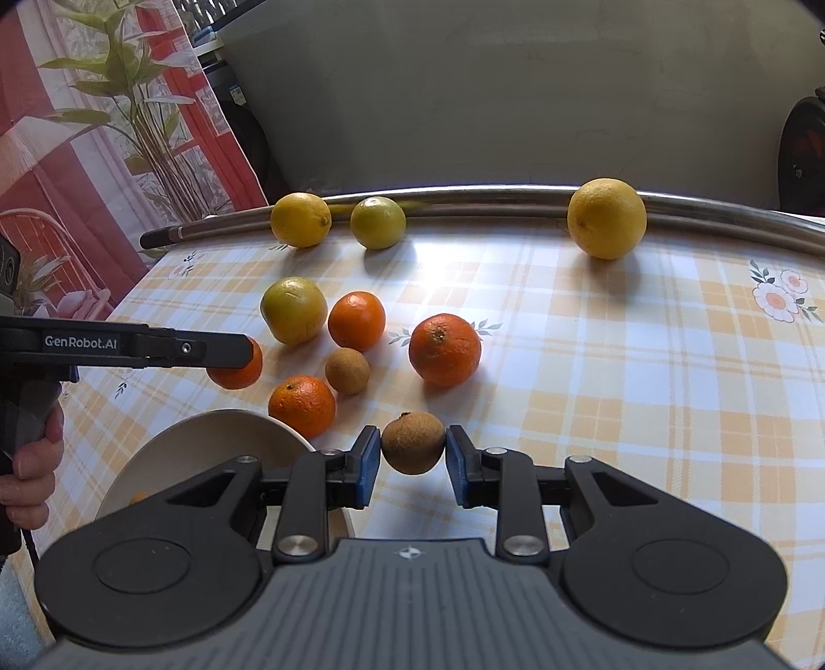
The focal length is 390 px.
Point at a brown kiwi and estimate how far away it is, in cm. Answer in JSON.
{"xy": [413, 449], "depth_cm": 12.8}
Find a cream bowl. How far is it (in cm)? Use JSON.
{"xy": [207, 438], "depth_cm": 20.6}
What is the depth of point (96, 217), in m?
0.62
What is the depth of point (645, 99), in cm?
83.7
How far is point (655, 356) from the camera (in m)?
0.18
